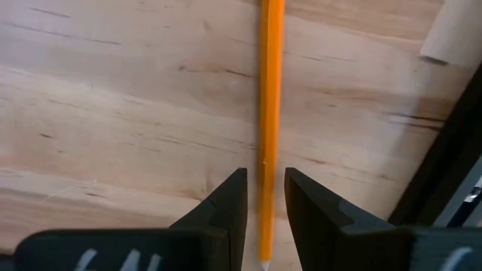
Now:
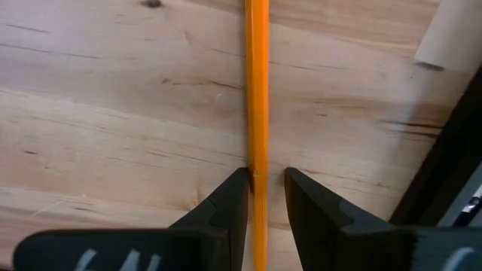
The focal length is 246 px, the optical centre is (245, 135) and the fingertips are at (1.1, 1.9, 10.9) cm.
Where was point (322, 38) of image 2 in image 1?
[333, 30]
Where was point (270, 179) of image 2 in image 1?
[278, 168]
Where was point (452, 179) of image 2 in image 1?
[454, 170]
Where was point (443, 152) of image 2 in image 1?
[446, 145]
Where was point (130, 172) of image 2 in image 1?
[142, 158]
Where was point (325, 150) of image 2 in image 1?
[333, 141]
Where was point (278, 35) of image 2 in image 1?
[292, 26]
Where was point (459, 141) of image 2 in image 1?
[461, 134]
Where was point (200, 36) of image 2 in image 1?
[218, 26]
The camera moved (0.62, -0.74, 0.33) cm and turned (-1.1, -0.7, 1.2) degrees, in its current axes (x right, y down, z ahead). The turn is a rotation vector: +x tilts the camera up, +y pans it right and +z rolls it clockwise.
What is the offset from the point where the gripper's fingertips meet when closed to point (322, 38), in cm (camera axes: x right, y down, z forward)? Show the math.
In image 1: (333, 30)
Lens distortion: small
With the camera's turn undone = (333, 30) rotated by (1.1, 0.7, -1.2) degrees = (335, 22)
Parallax in y = 22 − 38 = -16 px
Pixels from centre = 22 − 135 = -113 px
Depth = (focal length × move down − pixels from centre × move ahead) ÷ parallax = (246 × (-0.74) − (-113) × 0.33) ÷ (-16) = (-182.04 − (-37.29)) ÷ (-16) = -144.75 ÷ (-16) = 9.0 cm
Right of the camera = (x − centre x) × depth ÷ focal length = (322 − 245) × 9.0 ÷ 246 = 2.8 cm
Down from the camera = (y − centre y) × depth ÷ focal length = (38 − 135) × 9.0 ÷ 246 = -3.5 cm
Offset = (right, down, depth) − fingertips = (2.8, -3.5, 9.0) − (1.1, 1.9, 10.9) = (1.7, -5.4, -1.9) cm
Between the fingers? no
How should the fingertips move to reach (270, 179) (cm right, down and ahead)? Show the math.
In image 1: (278, 168)
Lens distortion: small
With the camera's turn undone = (278, 168) rotated by (1.1, 0.7, -1.2) degrees = (282, 163)
Parallax in y = 163 − 179 = -16 px
Pixels from centre = 163 − 135 = 28 px
Depth = (focal length × move down − pixels from centre × move ahead) ÷ parallax = (246 × (-0.74) − 28 × 0.33) ÷ (-16) = (-182.04 − 9.24) ÷ (-16) = -191.28 ÷ (-16) = 12.0 cm
Right of the camera = (x − centre x) × depth ÷ focal length = (270 − 245) × 12.0 ÷ 246 = 1.2 cm
Down from the camera = (y − centre y) × depth ÷ focal length = (179 − 135) × 12.0 ÷ 246 = 2.1 cm
Offset = (right, down, depth) − fingertips = (1.2, 2.1, 12.0) − (1.1, 1.9, 10.9) = (0.1, 0.2, 1.1) cm
Between the fingers? maybe
